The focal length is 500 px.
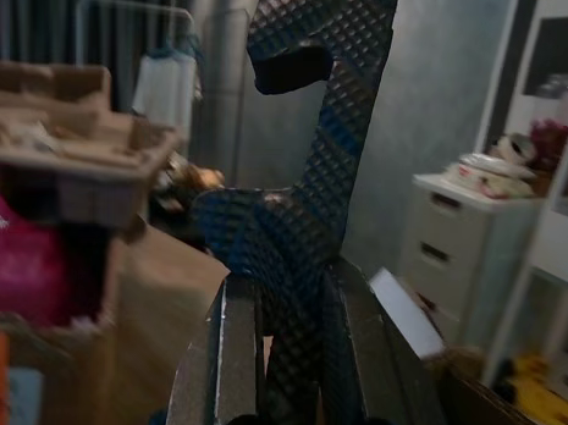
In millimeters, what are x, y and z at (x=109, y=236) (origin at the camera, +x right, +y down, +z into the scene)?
(-136, 18, 377)

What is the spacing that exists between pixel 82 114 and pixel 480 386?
1.841 feet

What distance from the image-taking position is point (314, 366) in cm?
9.0

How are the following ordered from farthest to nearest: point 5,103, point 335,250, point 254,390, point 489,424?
point 5,103 > point 489,424 > point 335,250 > point 254,390

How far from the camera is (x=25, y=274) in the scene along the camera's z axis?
312 mm

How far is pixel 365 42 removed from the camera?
0.109m

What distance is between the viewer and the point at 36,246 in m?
0.331

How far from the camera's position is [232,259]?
9.9cm

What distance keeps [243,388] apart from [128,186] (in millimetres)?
320

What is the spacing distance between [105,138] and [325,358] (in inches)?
22.29

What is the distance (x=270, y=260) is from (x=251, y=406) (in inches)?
1.29

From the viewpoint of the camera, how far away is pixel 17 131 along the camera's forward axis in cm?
47.5

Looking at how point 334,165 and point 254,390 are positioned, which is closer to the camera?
point 254,390

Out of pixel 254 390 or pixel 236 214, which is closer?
pixel 254 390

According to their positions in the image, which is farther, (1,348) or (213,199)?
(1,348)

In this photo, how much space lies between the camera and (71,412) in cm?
25.1

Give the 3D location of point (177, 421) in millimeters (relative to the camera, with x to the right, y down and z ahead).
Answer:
(-14, 28, 66)

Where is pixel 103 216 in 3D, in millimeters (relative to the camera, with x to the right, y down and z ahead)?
(-139, 3, 372)

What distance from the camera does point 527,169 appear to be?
1.259 m

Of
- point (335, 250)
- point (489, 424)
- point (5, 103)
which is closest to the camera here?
point (335, 250)

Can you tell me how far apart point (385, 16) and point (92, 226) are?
12.69 inches

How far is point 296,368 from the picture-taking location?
89 mm

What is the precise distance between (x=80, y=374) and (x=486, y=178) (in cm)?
117.7
